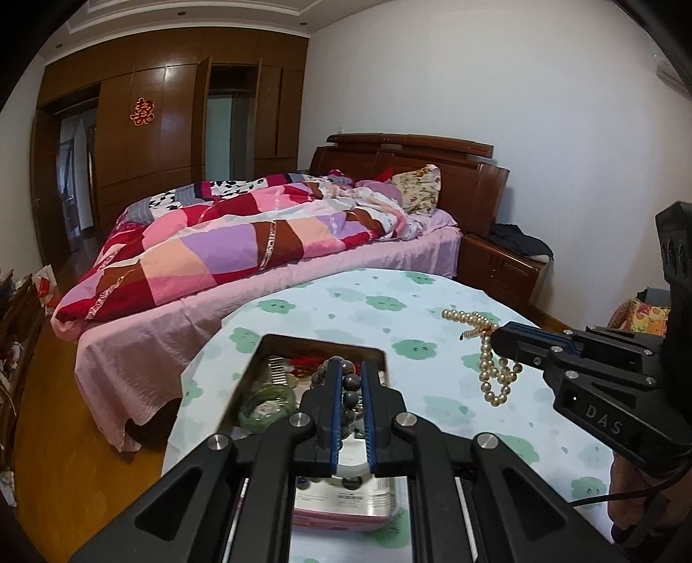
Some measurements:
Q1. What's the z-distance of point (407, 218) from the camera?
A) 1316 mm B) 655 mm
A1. A)

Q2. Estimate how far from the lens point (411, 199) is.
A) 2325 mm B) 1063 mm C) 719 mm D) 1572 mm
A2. D)

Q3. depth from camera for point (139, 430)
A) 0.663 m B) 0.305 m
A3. A)

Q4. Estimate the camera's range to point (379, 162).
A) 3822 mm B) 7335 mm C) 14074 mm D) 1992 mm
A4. D)

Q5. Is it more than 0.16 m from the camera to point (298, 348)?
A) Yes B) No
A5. A)

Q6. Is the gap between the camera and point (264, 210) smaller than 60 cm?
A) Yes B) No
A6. B)

